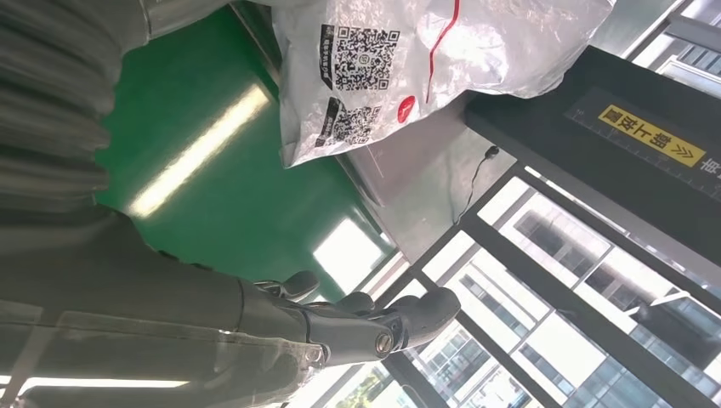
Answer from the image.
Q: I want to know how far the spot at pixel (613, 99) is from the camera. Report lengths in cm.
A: 34.1 cm
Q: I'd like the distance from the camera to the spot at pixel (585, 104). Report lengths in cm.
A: 34.8 cm
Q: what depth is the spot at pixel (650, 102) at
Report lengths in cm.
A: 32.9 cm
